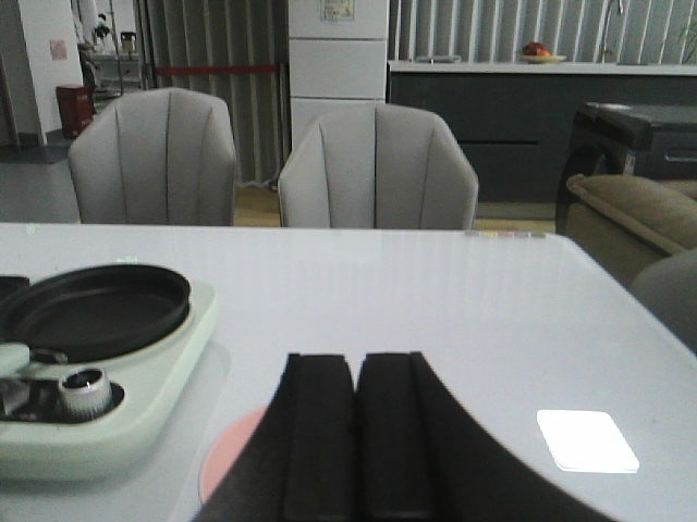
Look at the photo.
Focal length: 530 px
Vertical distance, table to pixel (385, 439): 9.9 inches
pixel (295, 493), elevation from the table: 10.0 inches
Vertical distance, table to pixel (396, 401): 9.9 inches
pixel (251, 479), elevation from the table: 10.1 inches
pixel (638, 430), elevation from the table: 0.0 inches
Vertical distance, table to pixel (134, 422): 2.3 inches
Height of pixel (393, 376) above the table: 9.9 inches
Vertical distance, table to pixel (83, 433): 2.3 inches
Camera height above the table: 12.4 inches
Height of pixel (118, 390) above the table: 2.4 inches
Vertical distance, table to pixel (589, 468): 0.0 inches
